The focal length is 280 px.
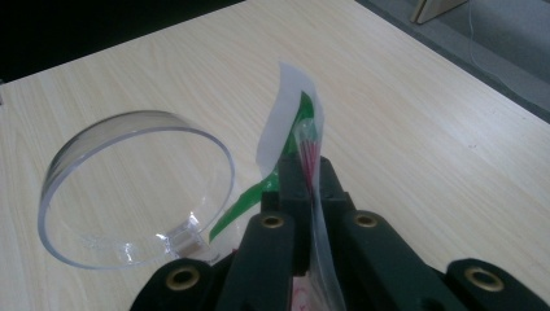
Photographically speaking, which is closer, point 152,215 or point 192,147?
point 152,215

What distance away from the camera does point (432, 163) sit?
0.30 meters

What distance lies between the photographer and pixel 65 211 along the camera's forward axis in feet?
0.87

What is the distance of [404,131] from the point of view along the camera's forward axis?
0.33m

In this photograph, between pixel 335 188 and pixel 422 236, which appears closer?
pixel 335 188

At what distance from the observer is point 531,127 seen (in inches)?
13.22

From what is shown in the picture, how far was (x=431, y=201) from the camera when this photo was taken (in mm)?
282

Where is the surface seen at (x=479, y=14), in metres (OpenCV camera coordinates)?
(0.988, -0.681, 1.342)

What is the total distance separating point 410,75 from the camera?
0.38m

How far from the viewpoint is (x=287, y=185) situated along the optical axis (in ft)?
0.29

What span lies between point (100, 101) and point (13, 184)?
0.12 metres

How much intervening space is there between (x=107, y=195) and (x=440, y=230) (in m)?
0.32

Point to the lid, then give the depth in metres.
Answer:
(136,188), 0.280 metres

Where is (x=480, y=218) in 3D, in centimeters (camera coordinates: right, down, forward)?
(20.3, 6.1, 27.4)

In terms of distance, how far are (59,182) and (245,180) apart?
0.20 m

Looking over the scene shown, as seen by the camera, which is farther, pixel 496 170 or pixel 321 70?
pixel 321 70

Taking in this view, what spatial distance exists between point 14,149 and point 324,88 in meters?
0.36

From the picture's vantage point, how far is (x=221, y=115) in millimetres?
334
